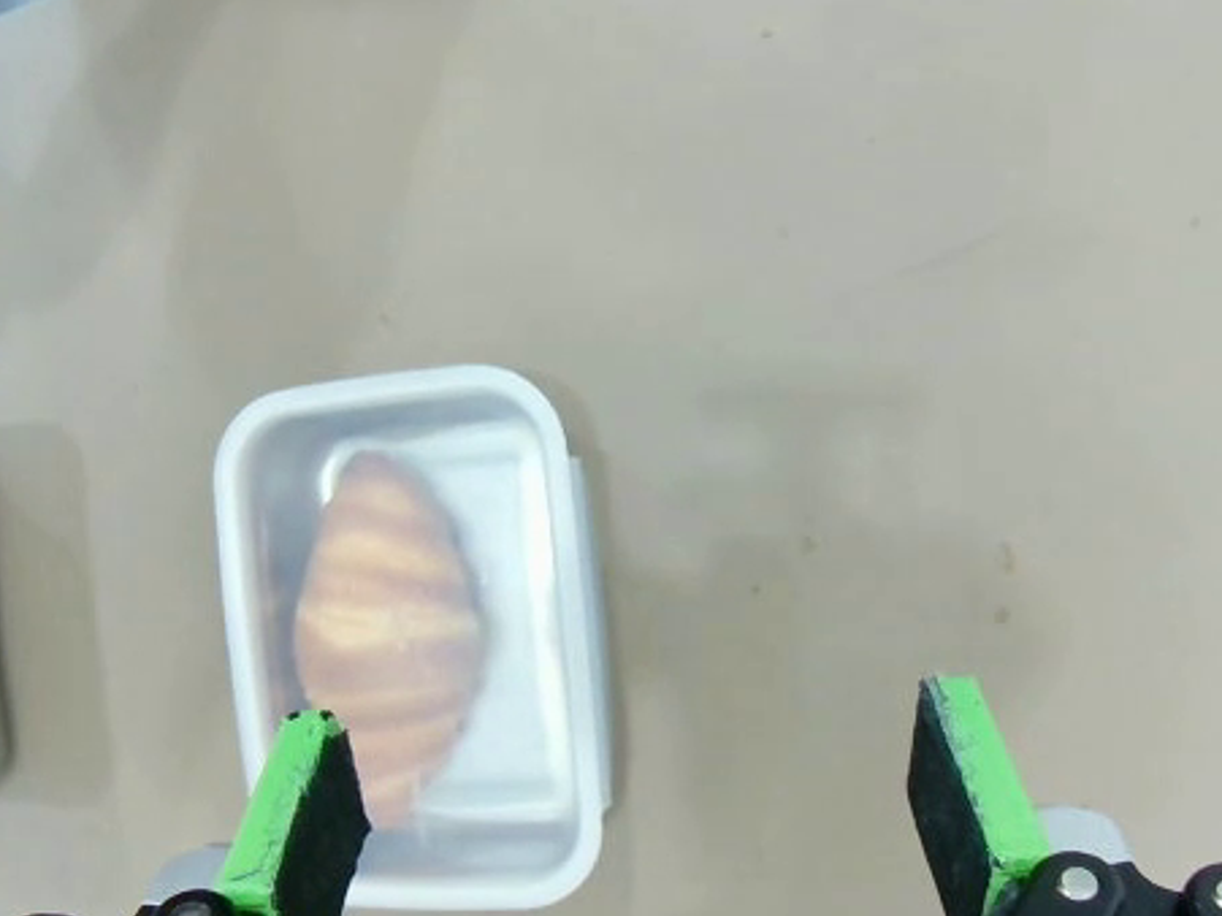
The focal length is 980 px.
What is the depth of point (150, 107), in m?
0.412
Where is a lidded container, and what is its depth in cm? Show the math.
Pixel: (418, 638)
Edge pixels: (390, 375), (440, 909)
Size in pixels = sqrt((440 - 390)^2 + (909 - 375)^2) = 536 px
Real size: about 20.6 cm
Depth = focal length * real size / size in pixels = 980 * 20.6 / 536 = 37.7 cm
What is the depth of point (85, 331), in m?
0.415
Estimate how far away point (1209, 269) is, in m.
0.350
